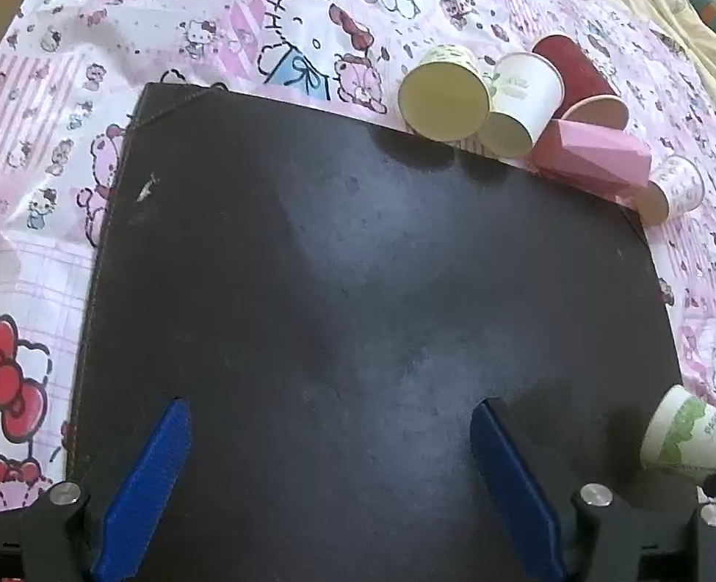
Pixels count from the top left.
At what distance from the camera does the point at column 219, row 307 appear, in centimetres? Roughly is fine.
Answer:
23 cm from the camera.
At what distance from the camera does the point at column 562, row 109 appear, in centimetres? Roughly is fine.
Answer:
40 cm from the camera.
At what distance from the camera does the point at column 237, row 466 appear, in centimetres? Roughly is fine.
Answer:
20 cm from the camera.
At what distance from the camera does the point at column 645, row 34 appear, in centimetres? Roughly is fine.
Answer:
75 cm from the camera.
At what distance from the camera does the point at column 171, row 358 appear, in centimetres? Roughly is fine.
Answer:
21 cm from the camera.
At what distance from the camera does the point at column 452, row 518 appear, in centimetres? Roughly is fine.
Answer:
23 cm from the camera.
